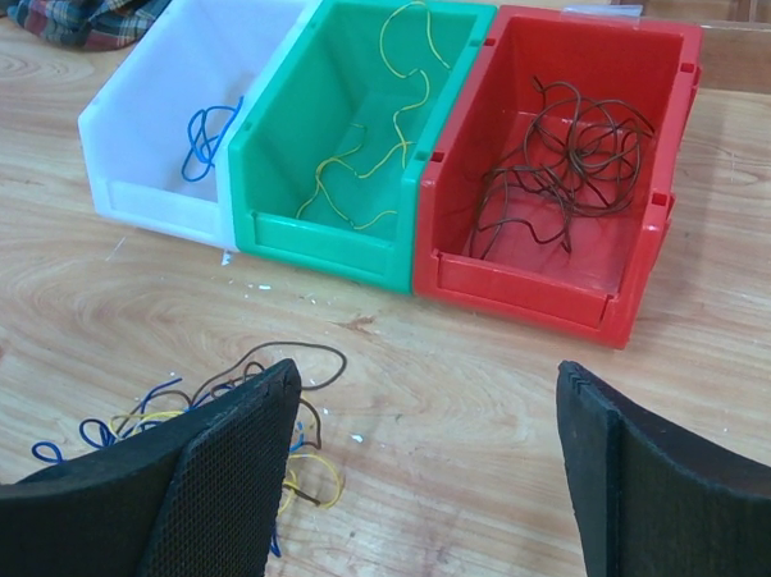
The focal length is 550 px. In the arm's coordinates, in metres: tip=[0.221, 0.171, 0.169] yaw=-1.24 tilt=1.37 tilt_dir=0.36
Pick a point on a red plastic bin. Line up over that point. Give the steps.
Red plastic bin: at (624, 58)
Going straight down, the gripper lands at: (489, 484)
Offset right in the image ≈ 0.094 m
Offset up in the image ≈ 0.228 m
Image right, in the arm's axes = (cos(yaw), sin(yaw)) = (cos(-1.24), sin(-1.24)) = (0.325, -0.946)
Image up, in the arm's axes = (-sin(yaw), cos(yaw)) = (0.946, 0.325)
Move = offset right × image right + offset up × image up = 0.094 × (0.325, -0.946) + 0.228 × (0.946, 0.325) = (0.246, -0.015) m
Goal = tip + move = (0.221, 0.171) + (0.246, -0.015) = (0.467, 0.156) m
Length of the move = √(0.246² + (-0.015)²) = 0.246 m
Already lined up (within 0.02 m)? 0.246 ≥ 0.02, so no
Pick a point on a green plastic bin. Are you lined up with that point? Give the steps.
Green plastic bin: at (333, 96)
Going straight down, the gripper lands at: (489, 484)
Offset right in the image ≈ -0.097 m
Offset up in the image ≈ 0.260 m
Image right, in the arm's axes = (cos(yaw), sin(yaw)) = (cos(-1.24), sin(-1.24)) = (0.325, -0.946)
Image up, in the arm's axes = (-sin(yaw), cos(yaw)) = (0.946, 0.325)
Move = offset right × image right + offset up × image up = -0.097 × (0.325, -0.946) + 0.260 × (0.946, 0.325) = (0.214, 0.176) m
Goal = tip + move = (0.221, 0.171) + (0.214, 0.176) = (0.435, 0.347) m
Length of the move = √(0.214² + 0.176²) = 0.277 m
Lined up (within 0.02 m)? 0.277 ≥ 0.02, so no
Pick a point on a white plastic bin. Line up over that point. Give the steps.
White plastic bin: at (201, 64)
Going straight down, the gripper lands at: (489, 484)
Offset right in the image ≈ -0.207 m
Offset up in the image ≈ 0.310 m
Image right, in the arm's axes = (cos(yaw), sin(yaw)) = (cos(-1.24), sin(-1.24)) = (0.325, -0.946)
Image up, in the arm's axes = (-sin(yaw), cos(yaw)) = (0.946, 0.325)
Move = offset right × image right + offset up × image up = -0.207 × (0.325, -0.946) + 0.310 × (0.946, 0.325) = (0.226, 0.297) m
Goal = tip + move = (0.221, 0.171) + (0.226, 0.297) = (0.447, 0.468) m
Length of the move = √(0.226² + 0.297²) = 0.373 m
Already lined up (within 0.02 m)? 0.373 ≥ 0.02, so no
